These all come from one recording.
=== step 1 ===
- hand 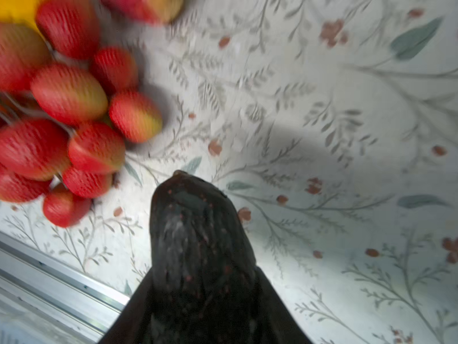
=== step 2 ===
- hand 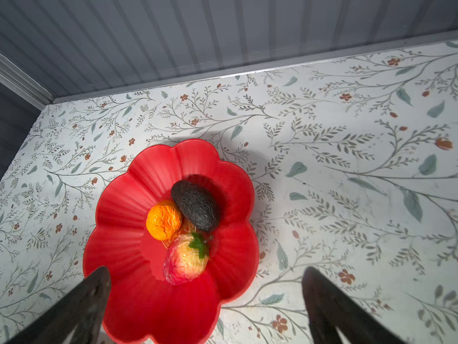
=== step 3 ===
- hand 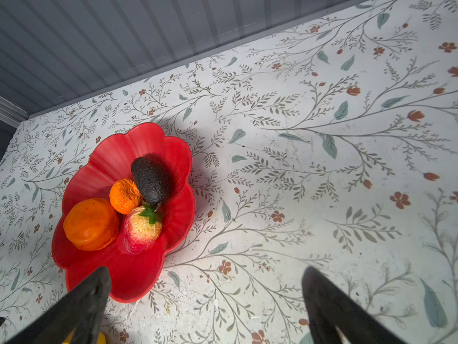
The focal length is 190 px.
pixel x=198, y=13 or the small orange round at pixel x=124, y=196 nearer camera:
The small orange round at pixel x=124, y=196
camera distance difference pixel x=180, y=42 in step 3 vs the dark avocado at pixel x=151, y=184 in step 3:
159 millimetres
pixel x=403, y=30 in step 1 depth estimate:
143 millimetres
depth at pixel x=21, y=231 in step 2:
361 millimetres
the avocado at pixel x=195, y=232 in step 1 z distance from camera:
67 millimetres
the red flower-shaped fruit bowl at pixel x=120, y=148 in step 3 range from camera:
331 millimetres
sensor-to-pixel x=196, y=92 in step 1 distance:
159 millimetres
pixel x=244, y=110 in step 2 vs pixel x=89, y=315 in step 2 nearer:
Pixel x=89, y=315 in step 2
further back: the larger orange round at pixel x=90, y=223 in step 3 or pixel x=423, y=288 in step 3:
The larger orange round at pixel x=90, y=223 in step 3
